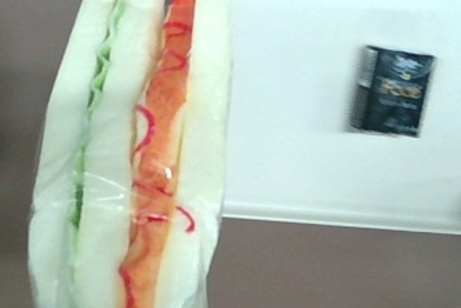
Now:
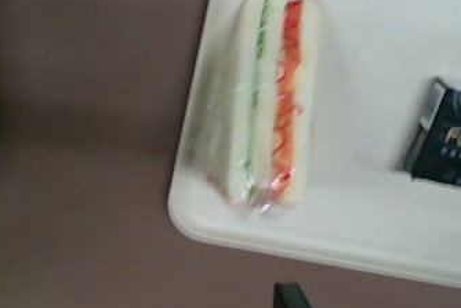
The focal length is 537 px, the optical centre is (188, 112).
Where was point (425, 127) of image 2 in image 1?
[366, 86]
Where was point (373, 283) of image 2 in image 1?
[343, 241]
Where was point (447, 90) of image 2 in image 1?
[378, 51]
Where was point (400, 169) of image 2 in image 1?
[351, 125]
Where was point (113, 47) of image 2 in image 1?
hidden
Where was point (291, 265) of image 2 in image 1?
[270, 233]
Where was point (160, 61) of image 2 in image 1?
hidden
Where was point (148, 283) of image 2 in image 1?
hidden
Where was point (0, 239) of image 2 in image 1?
out of view
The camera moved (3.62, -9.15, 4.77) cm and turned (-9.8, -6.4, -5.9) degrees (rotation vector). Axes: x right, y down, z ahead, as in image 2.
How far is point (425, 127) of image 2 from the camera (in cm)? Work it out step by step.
Match in image 1: (366, 86)
Lens distortion: small
Without the rotation = (366, 86) rotated by (9.8, 6.4, 5.9) degrees = (447, 12)
Shift in y = 12 - 127 = -115 px
Pixels from centre = 12 - 112 = -100 px
Depth = (focal length * move down - pixels from centre * move ahead) / shift = (537 * (-9.15) - (-100) * 4.77) / (-115) = (-4913.55 - (-477)) / (-115) = -4436.55 / (-115) = 38.6 cm
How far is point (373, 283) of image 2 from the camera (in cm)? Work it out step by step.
Match in image 1: (343, 241)
Lens distortion: small
Without the rotation = (343, 241) rotated by (9.8, 6.4, 5.9) degrees = (395, 168)
Shift in y = 168 - 283 = -115 px
Pixels from centre = 168 - 112 = 56 px
Depth = (focal length * move down - pixels from centre * move ahead) / shift = (537 * (-9.15) - 56 * 4.77) / (-115) = (-4913.55 - 267.12) / (-115) = -5180.67 / (-115) = 45.0 cm
